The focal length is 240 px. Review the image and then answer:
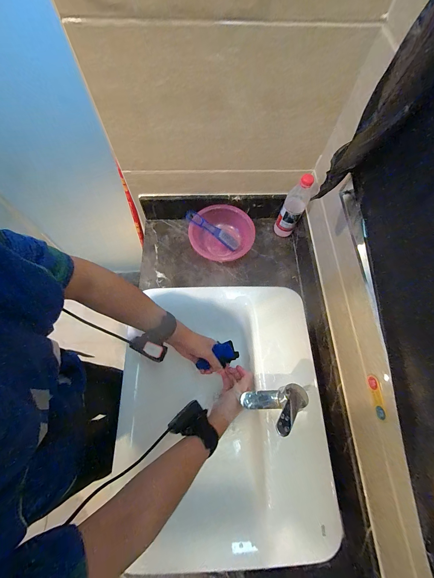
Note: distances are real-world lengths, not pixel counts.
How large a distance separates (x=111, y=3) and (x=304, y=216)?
1.951ft

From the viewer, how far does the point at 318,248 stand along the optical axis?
0.662m

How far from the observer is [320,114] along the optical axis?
1.804 feet

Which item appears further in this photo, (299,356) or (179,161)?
(179,161)

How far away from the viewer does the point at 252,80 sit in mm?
489

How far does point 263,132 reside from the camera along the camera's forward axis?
58.8cm

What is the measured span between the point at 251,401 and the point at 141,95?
66.5cm

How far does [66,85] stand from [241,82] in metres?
0.444

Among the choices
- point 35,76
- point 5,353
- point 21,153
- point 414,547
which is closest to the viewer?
point 5,353

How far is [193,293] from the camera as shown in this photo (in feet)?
2.037

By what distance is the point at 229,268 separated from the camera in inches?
30.58

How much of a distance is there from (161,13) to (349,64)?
34.9 centimetres

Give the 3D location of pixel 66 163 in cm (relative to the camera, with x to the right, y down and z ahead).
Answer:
(-49.3, -41.2, 79.9)

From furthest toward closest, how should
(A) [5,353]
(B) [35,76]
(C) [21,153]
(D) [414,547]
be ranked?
(C) [21,153] > (B) [35,76] > (D) [414,547] > (A) [5,353]

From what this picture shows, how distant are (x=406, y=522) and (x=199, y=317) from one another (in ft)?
1.792

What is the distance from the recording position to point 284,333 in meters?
0.588

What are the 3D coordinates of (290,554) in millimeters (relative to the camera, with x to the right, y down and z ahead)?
(132, 480, 440)

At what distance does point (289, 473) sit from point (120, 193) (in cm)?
102.5

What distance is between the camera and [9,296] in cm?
28.5

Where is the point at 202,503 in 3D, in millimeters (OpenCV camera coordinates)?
(-31, 456, 519)

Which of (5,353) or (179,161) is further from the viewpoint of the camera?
(179,161)

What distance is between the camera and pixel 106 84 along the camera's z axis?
49.2 cm
